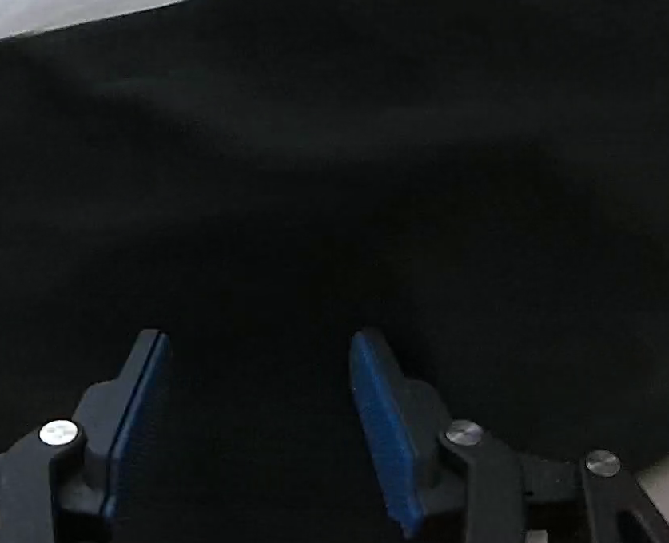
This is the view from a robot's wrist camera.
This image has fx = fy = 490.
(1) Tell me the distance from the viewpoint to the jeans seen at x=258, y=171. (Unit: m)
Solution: 0.138 m.
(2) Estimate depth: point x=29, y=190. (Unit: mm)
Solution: 144 mm.
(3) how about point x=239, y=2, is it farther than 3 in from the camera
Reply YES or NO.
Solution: YES.
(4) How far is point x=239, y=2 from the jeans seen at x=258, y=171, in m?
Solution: 0.075 m.
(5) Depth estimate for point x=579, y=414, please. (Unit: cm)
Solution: 11.4 cm.
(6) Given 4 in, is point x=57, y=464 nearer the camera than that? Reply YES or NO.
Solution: YES.
